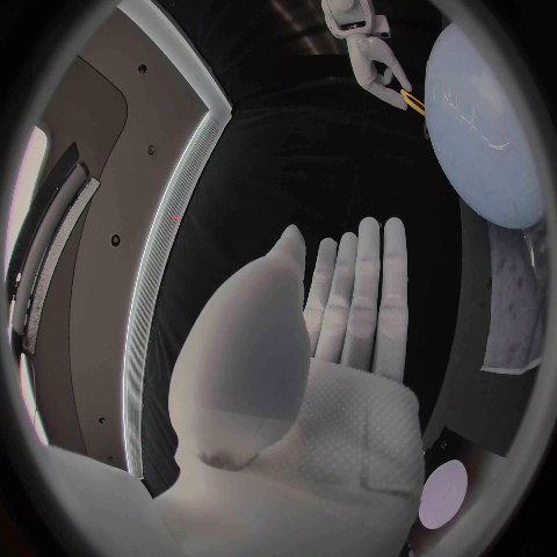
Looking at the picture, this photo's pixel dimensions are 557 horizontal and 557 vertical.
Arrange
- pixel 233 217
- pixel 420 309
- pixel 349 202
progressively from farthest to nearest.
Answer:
pixel 233 217 → pixel 349 202 → pixel 420 309

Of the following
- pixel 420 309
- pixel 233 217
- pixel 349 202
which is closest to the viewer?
pixel 420 309

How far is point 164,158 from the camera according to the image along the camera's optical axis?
0.888m

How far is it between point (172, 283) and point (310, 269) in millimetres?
1039

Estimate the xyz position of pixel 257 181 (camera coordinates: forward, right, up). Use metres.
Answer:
(0.892, -0.141, 0.471)

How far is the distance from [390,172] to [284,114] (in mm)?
826

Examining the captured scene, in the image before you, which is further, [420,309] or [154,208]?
[154,208]

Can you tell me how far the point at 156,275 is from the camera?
1.063m

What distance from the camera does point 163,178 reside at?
0.931 m

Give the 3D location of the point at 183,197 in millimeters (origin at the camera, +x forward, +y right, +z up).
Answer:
(1118, -803, 537)

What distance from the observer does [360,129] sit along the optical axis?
67.6 cm

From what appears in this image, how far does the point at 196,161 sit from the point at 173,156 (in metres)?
0.214

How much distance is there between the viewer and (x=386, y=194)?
1.884ft

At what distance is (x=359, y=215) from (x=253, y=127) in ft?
3.358

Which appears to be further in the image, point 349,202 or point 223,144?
point 223,144

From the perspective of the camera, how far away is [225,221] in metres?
0.931

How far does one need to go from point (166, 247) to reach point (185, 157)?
2.027 feet

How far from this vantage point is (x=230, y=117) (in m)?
1.203

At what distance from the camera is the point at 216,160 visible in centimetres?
113.5

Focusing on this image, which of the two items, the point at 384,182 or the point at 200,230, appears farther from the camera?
the point at 200,230

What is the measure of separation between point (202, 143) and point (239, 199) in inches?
28.36

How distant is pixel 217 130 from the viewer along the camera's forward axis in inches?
45.84

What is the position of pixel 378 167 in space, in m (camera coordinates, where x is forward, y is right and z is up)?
(0.606, 0.474, 0.426)
